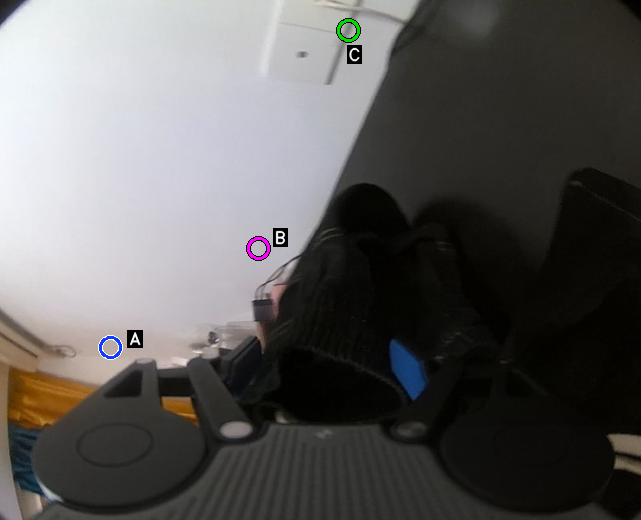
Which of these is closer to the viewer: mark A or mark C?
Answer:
mark C
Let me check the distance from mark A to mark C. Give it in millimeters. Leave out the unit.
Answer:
1555
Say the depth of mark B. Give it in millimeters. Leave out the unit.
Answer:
694
